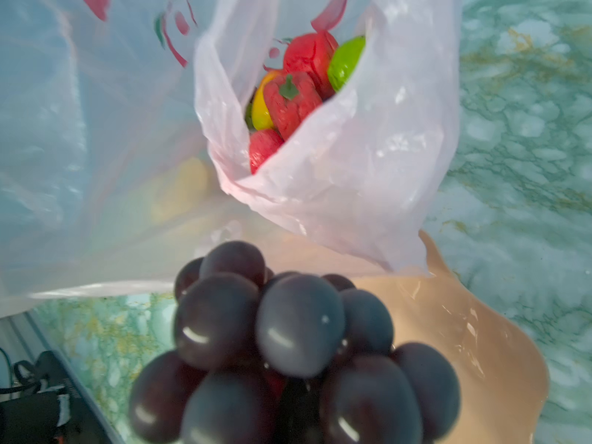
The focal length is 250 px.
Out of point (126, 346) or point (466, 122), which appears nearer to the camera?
point (466, 122)

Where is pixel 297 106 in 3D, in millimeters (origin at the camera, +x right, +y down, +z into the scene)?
(4, -113, 256)

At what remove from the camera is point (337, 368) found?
6.7 centimetres

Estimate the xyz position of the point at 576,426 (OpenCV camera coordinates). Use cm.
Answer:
(19.6, 13.5, 15.4)

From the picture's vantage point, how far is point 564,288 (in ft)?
0.56

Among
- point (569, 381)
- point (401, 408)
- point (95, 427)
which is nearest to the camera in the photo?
point (401, 408)

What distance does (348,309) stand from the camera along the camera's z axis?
0.244 ft

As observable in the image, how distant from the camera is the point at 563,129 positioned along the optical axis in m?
0.20

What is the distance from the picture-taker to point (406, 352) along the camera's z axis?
0.07 metres

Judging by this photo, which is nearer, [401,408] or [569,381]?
[401,408]

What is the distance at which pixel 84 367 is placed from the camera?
1.319ft

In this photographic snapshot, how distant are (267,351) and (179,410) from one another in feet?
0.09

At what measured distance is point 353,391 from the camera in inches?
2.39

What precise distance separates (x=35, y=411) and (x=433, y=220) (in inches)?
20.64

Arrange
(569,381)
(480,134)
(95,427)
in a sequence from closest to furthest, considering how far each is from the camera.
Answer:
1. (569,381)
2. (480,134)
3. (95,427)

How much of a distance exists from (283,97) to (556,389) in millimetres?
328

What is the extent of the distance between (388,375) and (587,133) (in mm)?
285

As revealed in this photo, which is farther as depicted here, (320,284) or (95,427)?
(95,427)

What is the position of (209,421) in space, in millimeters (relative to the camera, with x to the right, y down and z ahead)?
(-20, 44, 62)

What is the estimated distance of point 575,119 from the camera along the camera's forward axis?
19.3 cm

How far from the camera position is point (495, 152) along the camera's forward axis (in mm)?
217

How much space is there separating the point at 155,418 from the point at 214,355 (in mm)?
21

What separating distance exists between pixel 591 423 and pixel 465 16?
37.7 cm
